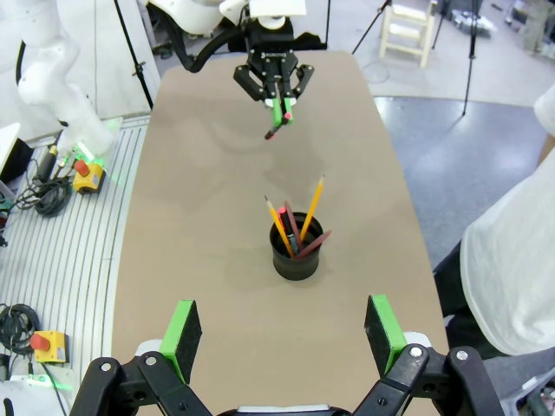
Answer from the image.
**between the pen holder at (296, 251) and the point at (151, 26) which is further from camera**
The point at (151, 26).

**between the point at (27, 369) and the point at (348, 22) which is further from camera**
The point at (348, 22).

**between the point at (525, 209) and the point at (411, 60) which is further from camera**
The point at (411, 60).

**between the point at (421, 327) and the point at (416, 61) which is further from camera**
The point at (416, 61).

